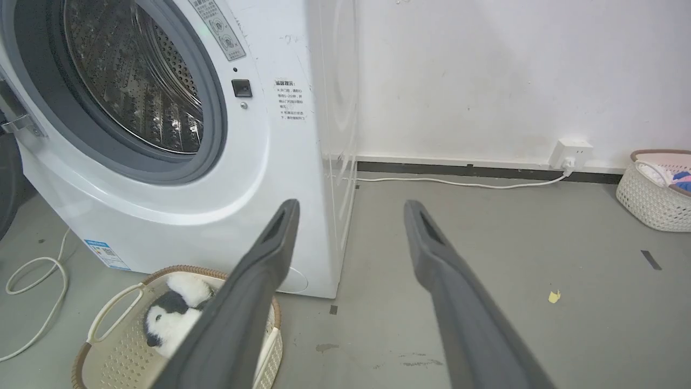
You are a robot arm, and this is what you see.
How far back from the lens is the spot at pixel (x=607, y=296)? About 23 in
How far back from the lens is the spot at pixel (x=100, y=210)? About 20 in
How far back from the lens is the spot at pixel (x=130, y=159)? About 19 in
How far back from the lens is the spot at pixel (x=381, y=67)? About 30 in
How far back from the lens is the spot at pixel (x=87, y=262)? About 28 in
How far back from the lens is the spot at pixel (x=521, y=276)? About 25 in
